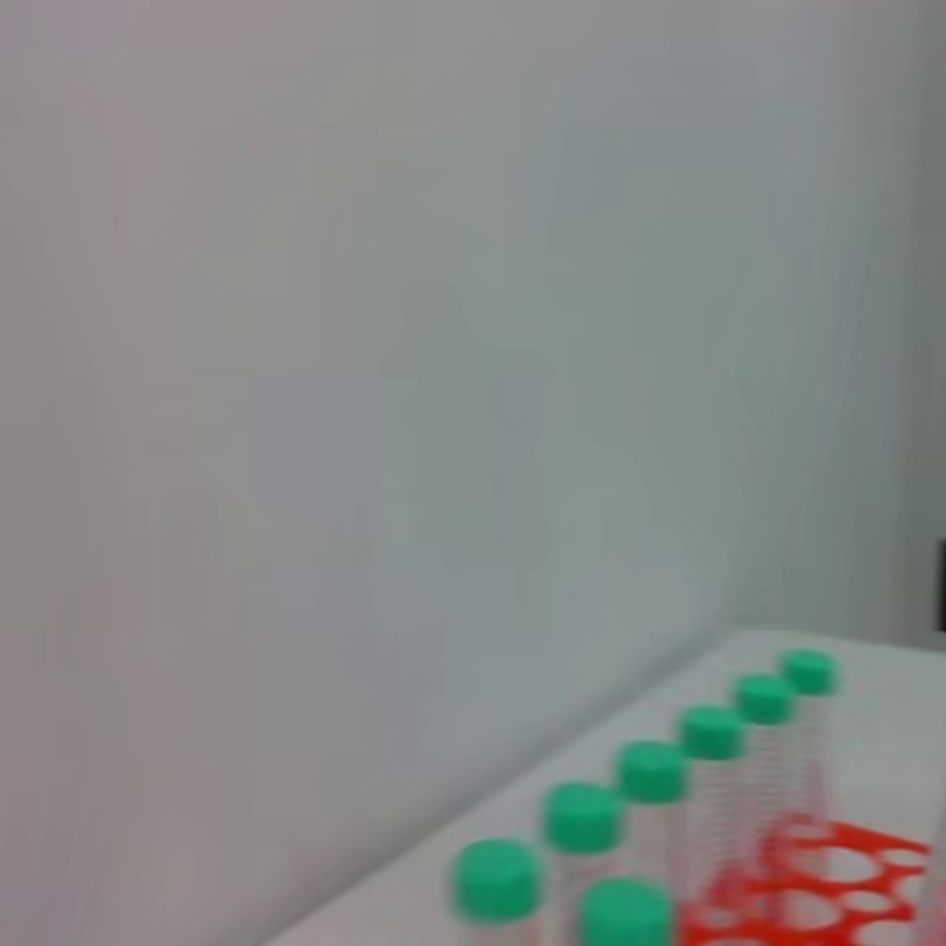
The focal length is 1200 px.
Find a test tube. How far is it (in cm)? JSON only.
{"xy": [497, 876], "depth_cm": 27.6}
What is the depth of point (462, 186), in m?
0.540
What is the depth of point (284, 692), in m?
0.483
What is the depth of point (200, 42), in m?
0.416
